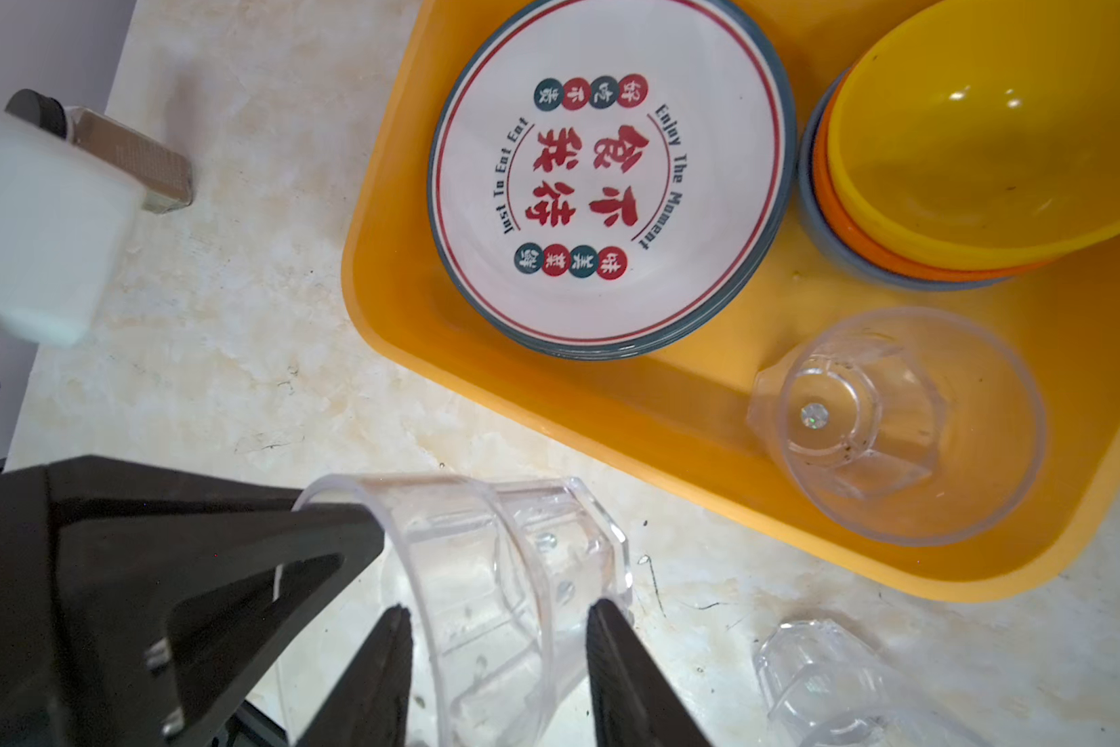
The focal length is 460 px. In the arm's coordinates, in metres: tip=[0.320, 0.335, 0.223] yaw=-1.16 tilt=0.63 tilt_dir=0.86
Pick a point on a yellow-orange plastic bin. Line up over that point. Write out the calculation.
Yellow-orange plastic bin: pixel (653, 413)
Where the gripper would land: (591, 482)
Gap right in the image ≈ 0.040 m
Gap up in the image ≈ 0.041 m
Image right, in the arm's axes = (cos(yaw), sin(yaw)) = (cos(-1.16), sin(-1.16)) = (0.399, -0.917)
Image up, in the arm's axes = (-sin(yaw), cos(yaw)) = (0.917, 0.399)
Move = gap right × image right + gap up × image up = 0.040 × (0.399, -0.917) + 0.041 × (0.917, 0.399) = (0.054, -0.020) m
Target = tip + move = (0.320, 0.335) + (0.054, -0.020) = (0.374, 0.315) m
Distance to move = √(0.054² + (-0.020)²) = 0.058 m
Lined up before the move (within 0.02 m)? 0.058 ≥ 0.02, so no
